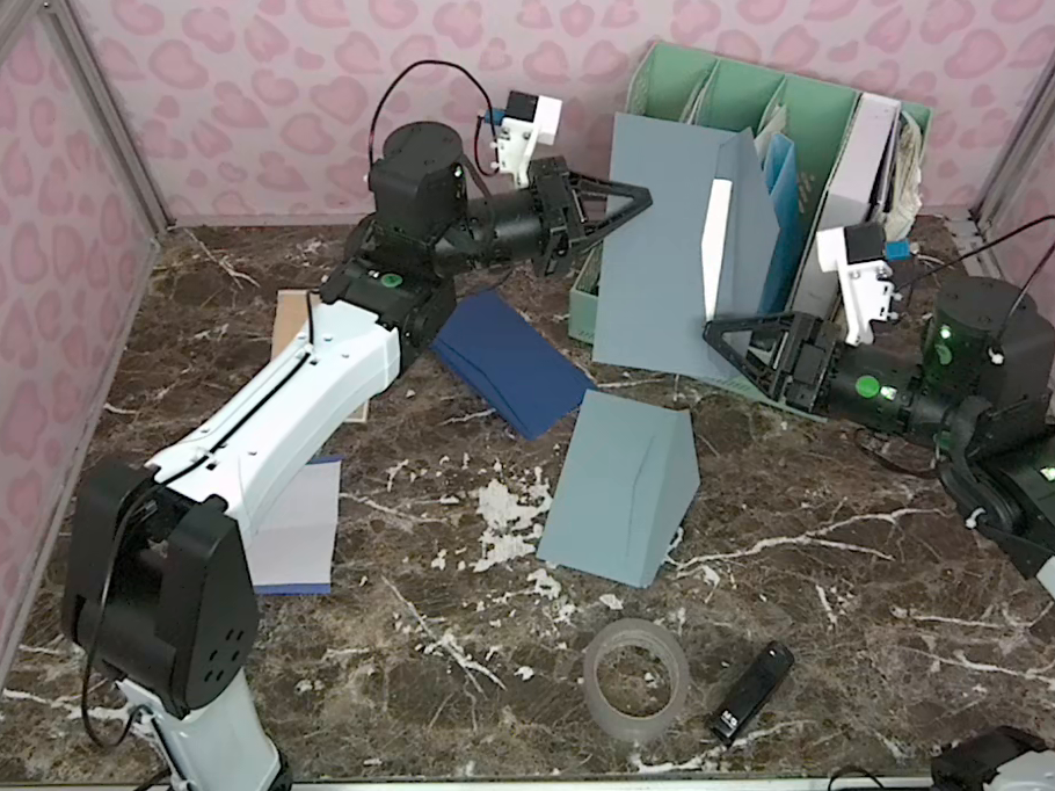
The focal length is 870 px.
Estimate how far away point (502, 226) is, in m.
0.670
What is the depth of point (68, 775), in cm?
79.2
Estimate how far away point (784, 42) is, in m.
1.068
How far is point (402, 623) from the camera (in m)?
0.873
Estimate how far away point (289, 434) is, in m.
0.517
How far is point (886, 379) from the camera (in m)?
0.601
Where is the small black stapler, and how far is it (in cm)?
(749, 697), 79.6 cm
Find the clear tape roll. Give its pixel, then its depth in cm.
(645, 631), 82.7 cm
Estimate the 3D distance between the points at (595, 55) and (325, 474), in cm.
60.1
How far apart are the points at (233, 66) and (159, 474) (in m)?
0.730
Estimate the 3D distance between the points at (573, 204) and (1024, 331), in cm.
32.4
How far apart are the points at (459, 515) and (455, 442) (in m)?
0.092
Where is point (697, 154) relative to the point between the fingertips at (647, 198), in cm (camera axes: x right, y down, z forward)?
4.5, -3.9, 1.8
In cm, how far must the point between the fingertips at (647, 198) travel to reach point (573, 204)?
7.2
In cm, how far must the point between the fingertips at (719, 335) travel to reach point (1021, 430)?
22.2
